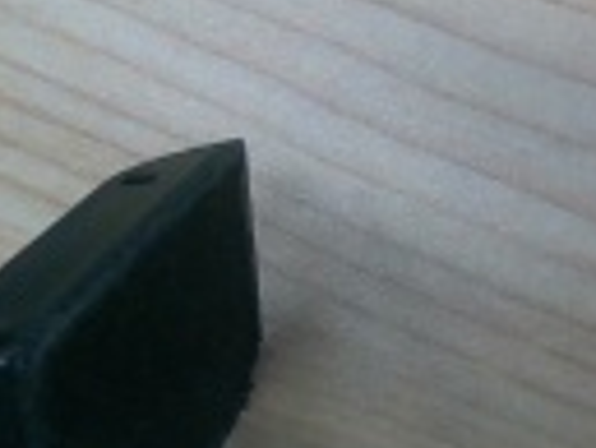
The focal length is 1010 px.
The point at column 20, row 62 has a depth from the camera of 130 mm.
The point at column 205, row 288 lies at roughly 85 mm from the camera.
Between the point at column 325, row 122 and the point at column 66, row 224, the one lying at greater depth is the point at column 325, row 122.
